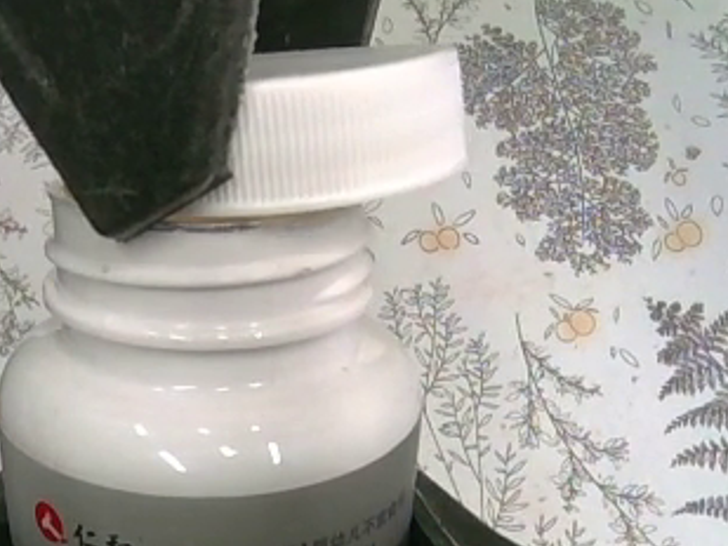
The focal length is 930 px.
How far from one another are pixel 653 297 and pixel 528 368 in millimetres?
58

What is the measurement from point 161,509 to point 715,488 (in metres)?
0.307

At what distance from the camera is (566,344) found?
370 millimetres

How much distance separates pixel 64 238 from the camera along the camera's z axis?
0.092m

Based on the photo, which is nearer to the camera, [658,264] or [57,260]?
[57,260]

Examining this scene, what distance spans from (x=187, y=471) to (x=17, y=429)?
22mm

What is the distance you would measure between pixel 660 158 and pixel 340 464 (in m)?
0.341

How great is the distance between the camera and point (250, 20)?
7.8cm

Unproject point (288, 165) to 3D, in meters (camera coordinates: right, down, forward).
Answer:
(-0.007, -0.009, 0.084)

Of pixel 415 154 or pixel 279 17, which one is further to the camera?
pixel 279 17

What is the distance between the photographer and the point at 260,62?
3.92 inches

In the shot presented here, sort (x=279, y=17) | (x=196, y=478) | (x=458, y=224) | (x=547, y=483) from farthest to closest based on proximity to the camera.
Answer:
(x=458, y=224) > (x=547, y=483) > (x=279, y=17) > (x=196, y=478)

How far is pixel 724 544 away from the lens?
0.345m

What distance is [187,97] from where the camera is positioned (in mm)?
77

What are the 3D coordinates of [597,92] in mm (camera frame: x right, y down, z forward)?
(96, -75, 416)

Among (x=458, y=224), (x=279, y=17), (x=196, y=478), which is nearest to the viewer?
(x=196, y=478)

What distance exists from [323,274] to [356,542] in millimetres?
29

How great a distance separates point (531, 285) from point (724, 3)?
0.164 meters

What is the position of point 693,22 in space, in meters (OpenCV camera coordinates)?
(0.140, -0.107, 0.435)

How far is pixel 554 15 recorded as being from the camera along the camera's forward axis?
1.412ft

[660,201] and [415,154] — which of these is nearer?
[415,154]

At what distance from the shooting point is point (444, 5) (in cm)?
42.8

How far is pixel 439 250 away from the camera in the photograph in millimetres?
380
